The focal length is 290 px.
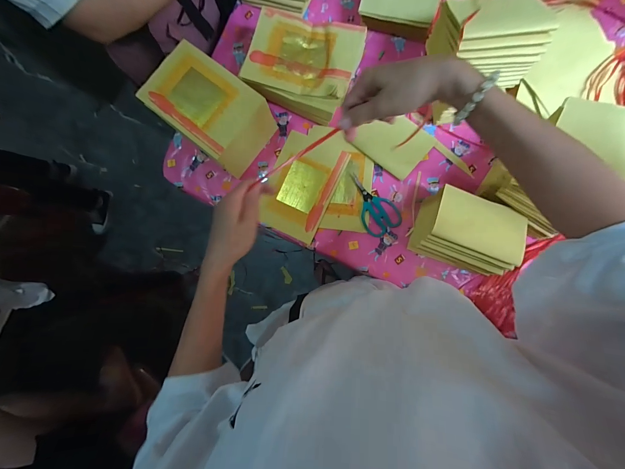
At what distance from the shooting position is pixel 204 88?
0.594m

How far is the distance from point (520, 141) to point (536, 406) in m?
0.225

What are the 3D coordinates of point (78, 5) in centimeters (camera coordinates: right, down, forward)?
(-40.1, -39.2, 49.5)

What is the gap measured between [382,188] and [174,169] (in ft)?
1.700

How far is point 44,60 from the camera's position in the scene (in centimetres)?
137.3

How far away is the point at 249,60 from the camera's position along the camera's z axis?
615 mm

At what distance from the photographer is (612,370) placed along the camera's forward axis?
22.3 cm

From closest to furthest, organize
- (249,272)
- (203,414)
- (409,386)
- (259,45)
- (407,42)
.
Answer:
1. (409,386)
2. (203,414)
3. (259,45)
4. (407,42)
5. (249,272)

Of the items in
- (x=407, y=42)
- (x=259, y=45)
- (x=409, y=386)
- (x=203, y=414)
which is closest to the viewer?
(x=409, y=386)

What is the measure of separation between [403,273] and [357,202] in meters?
0.190

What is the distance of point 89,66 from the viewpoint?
1.409m

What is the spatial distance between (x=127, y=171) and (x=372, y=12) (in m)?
1.397

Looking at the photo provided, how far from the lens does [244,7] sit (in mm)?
718

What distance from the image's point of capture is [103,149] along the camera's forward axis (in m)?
1.561

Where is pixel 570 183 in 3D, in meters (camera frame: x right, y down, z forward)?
(0.240, -0.048, 0.269)

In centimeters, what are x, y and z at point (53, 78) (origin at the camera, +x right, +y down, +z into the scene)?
(-136.0, -81.5, 151.4)

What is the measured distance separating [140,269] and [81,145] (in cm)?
79.1

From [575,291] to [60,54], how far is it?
2.009 meters

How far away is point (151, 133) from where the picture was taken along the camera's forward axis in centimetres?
151.3

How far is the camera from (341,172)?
679 millimetres

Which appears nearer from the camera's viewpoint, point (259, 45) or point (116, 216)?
point (259, 45)

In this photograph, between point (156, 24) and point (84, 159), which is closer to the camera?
point (156, 24)

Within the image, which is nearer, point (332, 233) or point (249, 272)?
point (332, 233)
